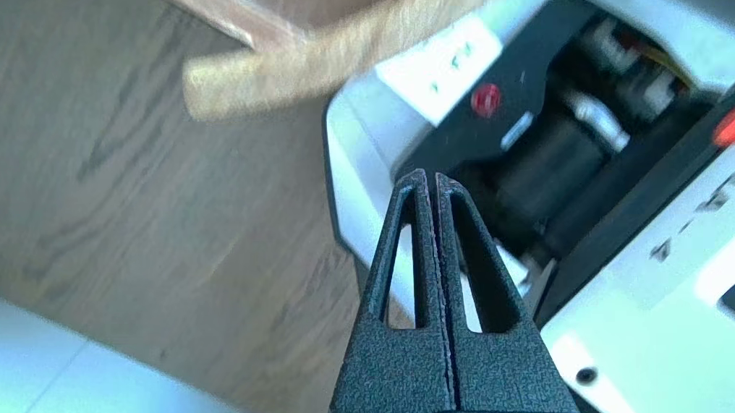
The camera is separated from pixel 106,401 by 835 millimeters.
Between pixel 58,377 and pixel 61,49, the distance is 538 millimeters.
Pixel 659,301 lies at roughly 200 millimeters from the camera.
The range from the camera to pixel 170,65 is 752 millimeters.
